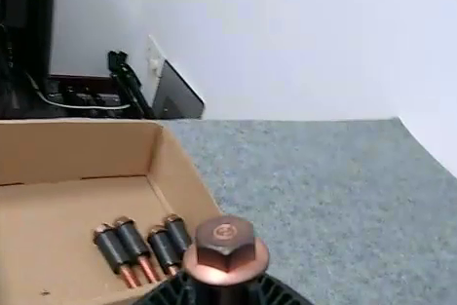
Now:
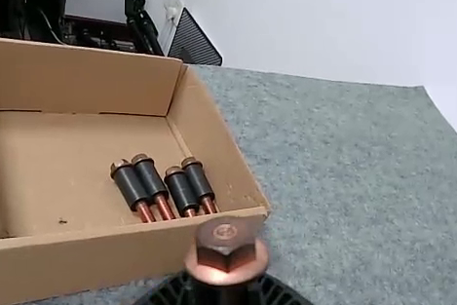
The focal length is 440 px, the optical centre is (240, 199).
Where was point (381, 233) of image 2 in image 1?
[367, 269]
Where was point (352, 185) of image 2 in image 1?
[334, 223]
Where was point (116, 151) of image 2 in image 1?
[98, 215]
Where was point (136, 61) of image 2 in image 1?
[113, 128]
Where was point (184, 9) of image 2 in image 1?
[165, 61]
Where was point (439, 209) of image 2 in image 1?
[424, 238]
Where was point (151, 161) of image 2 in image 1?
[132, 223]
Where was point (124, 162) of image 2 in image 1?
[105, 226]
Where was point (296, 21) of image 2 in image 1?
[271, 66]
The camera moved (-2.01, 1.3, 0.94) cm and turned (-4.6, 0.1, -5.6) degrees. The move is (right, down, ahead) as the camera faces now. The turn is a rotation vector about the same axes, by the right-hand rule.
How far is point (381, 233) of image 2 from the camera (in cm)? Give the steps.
In image 1: (367, 269)
Lens distortion: small
With the camera's turn undone = (367, 269) rotated by (4.6, -0.1, 5.6) degrees = (359, 245)
Disparity in x = 359 − 381 = -22 px
Pixels from centre = 359 − 240 = 119 px
Depth = (focal length × move right − pixels from centre × move ahead) ÷ disparity = (440 × (-2.01) − 119 × 0.94) ÷ (-22) = (-884.4 − 111.86) ÷ (-22) = -996.26 ÷ (-22) = 45.3 cm
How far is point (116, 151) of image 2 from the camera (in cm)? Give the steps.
In image 1: (98, 215)
Lens distortion: small
With the camera's turn undone = (98, 215) rotated by (4.6, -0.1, 5.6) degrees = (98, 166)
Disparity in x = 98 − 116 = -18 px
Pixels from centre = 98 − 240 = -142 px
Depth = (focal length × move right − pixels from centre × move ahead) ÷ disparity = (440 × (-2.01) − (-142) × 0.94) ÷ (-18) = (-884.4 − (-133.48)) ÷ (-18) = -750.92 ÷ (-18) = 41.7 cm
